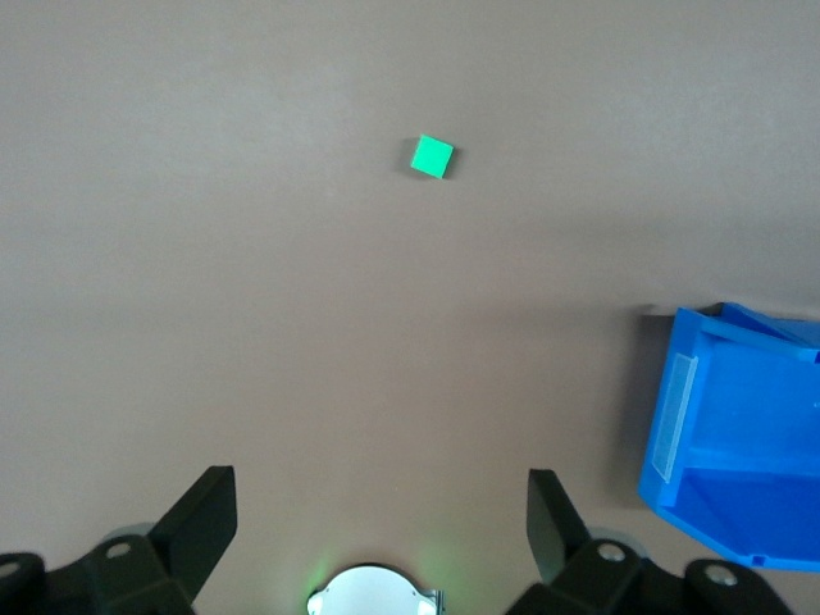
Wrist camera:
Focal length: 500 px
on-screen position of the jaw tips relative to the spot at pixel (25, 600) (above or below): above
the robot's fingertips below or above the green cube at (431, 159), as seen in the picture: below
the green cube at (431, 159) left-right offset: right by 0.028 m
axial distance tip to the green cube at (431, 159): 0.390 m
